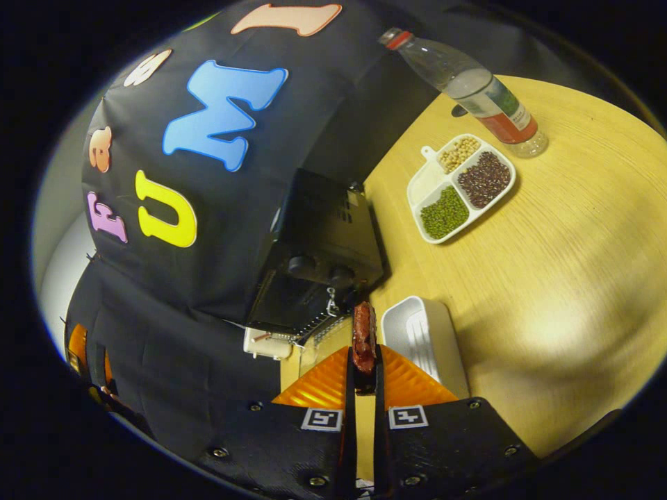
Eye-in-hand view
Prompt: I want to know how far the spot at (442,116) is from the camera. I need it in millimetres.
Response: The spot at (442,116) sits about 320 mm away.

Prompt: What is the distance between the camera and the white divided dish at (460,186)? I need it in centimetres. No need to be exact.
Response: The white divided dish at (460,186) sits about 23 cm away.

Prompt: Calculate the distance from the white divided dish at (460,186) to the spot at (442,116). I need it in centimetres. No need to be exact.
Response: Around 23 cm.

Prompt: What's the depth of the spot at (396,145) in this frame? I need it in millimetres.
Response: Close to 459 mm.

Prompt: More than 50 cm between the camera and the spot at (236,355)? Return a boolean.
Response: true

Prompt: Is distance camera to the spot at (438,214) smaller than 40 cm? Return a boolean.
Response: true

